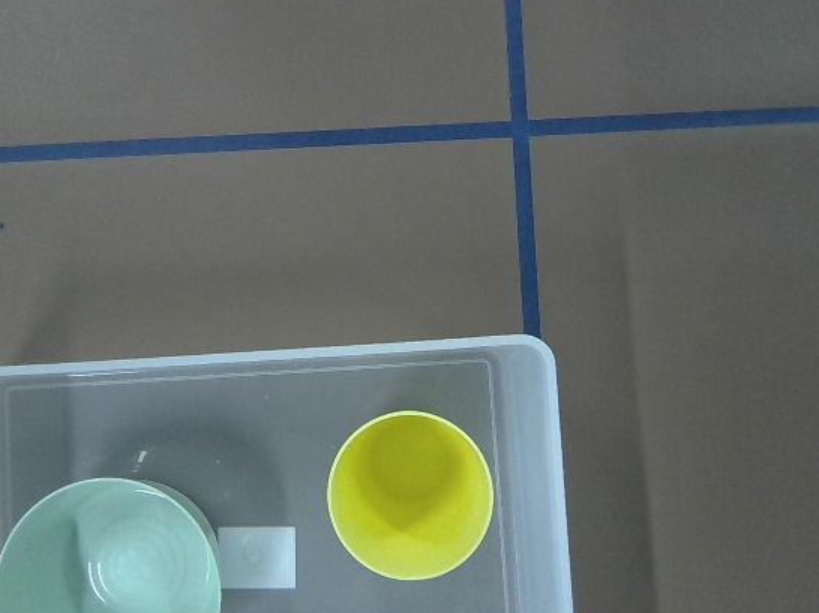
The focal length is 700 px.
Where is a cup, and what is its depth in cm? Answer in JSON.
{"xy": [411, 496], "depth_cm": 40.2}
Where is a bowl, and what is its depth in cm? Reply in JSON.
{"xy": [108, 565], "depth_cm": 40.7}
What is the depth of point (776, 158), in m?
0.415
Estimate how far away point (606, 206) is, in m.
0.416
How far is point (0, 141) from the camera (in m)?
0.427
